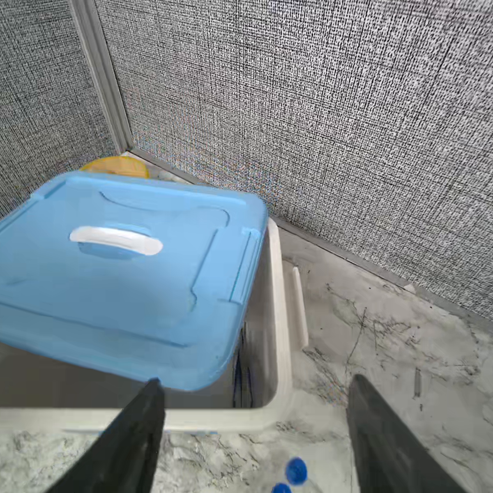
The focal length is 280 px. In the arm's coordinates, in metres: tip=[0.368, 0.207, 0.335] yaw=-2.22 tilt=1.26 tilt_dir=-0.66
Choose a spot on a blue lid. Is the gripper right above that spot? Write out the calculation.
Blue lid: at (108, 279)
Going straight down, the gripper lands at: (237, 492)
Error right in the picture ≈ -0.144 m
Error up in the picture ≈ 0.147 m
Picture right, in the arm's axes = (cos(yaw), sin(yaw)) = (cos(-2.22), sin(-2.22)) = (-0.605, -0.797)
Picture up, in the arm's axes = (-sin(yaw), cos(yaw)) = (0.797, -0.605)
Move = error right × picture right + error up × picture up = -0.144 × (-0.605, -0.797) + 0.147 × (0.797, -0.605) = (0.204, 0.026) m
New position = tip + move = (0.368, 0.207) + (0.204, 0.026) = (0.572, 0.233) m
Length of the move = √(0.204² + 0.026²) = 0.206 m
Lined up (within 0.02 m)? 0.206 ≥ 0.02, so no
